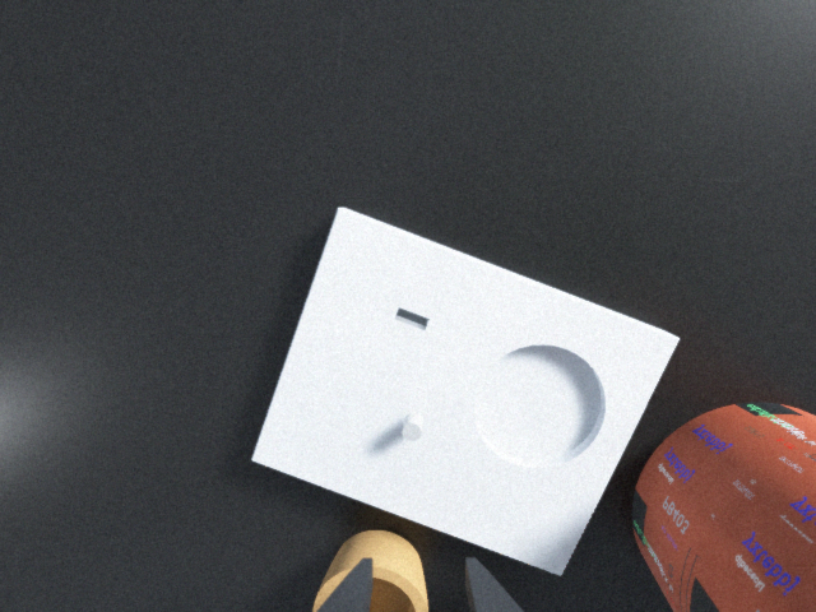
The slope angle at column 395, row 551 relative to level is 83°.
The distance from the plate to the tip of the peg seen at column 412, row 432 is 0.9 cm.
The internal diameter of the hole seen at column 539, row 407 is 4.6 cm.
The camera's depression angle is 80°.
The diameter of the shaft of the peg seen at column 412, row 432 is 0.7 cm.
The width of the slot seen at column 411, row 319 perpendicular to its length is 0.5 cm.
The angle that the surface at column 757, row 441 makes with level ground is 88°.
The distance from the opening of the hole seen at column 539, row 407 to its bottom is 0.5 cm.
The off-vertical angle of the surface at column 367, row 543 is 8°.
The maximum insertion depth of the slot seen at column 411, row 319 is 0.8 cm.
